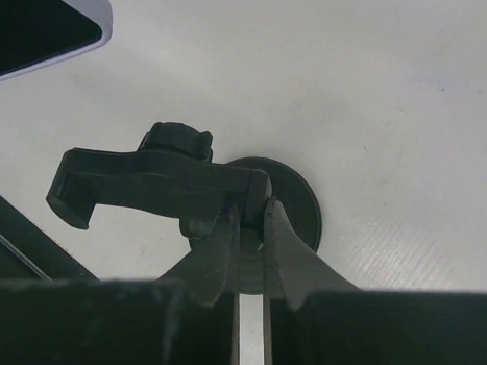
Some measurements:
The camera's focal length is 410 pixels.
fingertip approach offset of the phone	22 millimetres
the phone offset from gripper (L/R)	left 68 millimetres
